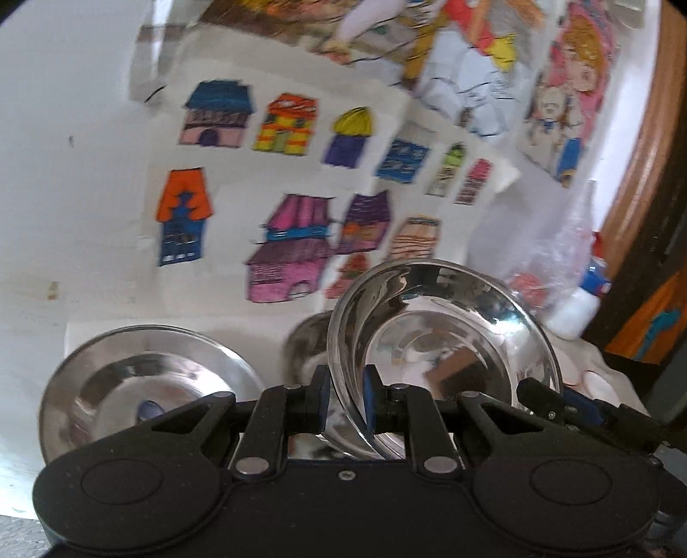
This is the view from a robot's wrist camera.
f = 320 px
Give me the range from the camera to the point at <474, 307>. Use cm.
21.2cm.
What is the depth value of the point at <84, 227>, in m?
0.173m.
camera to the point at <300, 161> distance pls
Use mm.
230mm.
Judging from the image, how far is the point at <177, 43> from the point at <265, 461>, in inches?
8.8in.
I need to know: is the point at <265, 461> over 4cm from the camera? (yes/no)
Yes.
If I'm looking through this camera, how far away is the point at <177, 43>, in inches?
5.2in.
